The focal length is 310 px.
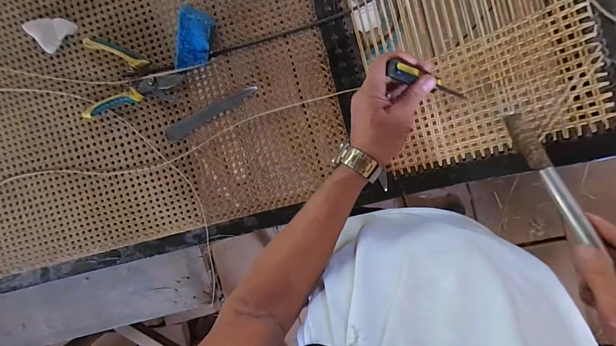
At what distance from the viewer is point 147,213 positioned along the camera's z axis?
0.559 m

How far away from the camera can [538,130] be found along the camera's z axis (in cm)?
41.7

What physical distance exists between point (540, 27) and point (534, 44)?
0.021m

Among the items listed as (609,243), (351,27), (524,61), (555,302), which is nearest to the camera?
(555,302)

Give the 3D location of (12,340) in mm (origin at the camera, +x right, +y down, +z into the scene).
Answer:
(-735, 417, 757)

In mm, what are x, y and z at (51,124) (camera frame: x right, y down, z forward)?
(-485, -92, 584)

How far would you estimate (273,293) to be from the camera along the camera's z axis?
0.338 m

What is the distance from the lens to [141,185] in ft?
1.837

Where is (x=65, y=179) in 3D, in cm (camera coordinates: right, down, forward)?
(-45.3, 1.4, 57.6)

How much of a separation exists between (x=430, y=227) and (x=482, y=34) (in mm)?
292

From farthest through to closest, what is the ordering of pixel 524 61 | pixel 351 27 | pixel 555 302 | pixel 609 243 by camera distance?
pixel 351 27, pixel 524 61, pixel 609 243, pixel 555 302

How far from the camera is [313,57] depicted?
0.541 meters

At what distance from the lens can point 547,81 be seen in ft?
1.331

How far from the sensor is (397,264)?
1.027 feet

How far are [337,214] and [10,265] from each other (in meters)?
0.667

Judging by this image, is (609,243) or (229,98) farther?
(229,98)

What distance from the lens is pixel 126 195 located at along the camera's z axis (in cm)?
56.4

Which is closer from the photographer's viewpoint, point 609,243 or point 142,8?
point 609,243

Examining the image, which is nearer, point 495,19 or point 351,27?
point 495,19

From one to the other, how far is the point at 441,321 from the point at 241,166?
1.331 ft

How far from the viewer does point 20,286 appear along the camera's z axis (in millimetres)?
602

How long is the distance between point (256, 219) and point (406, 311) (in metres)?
0.340

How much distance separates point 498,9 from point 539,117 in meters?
0.159
